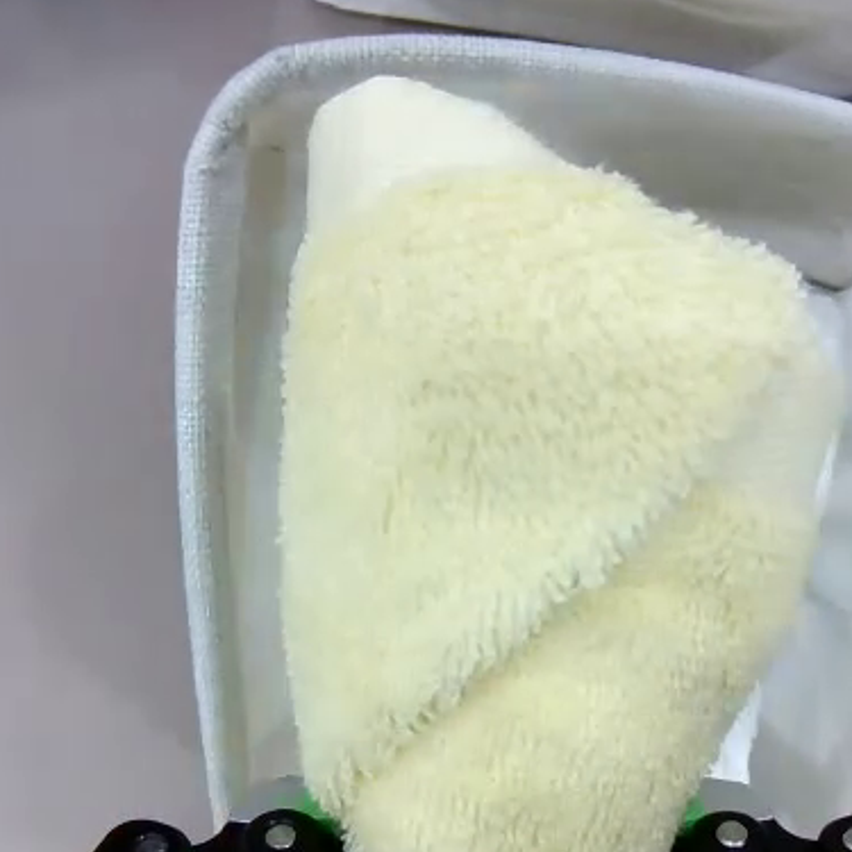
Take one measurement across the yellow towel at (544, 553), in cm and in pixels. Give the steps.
Physical size ~ 7.2 cm
Opposite edges: (279, 540), (810, 567)
Size in the image = sqrt((810 - 279)**2 + (567 - 540)**2) = 532 px
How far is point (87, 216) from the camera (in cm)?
23.9
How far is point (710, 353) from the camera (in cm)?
9.2
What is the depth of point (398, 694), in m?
0.099
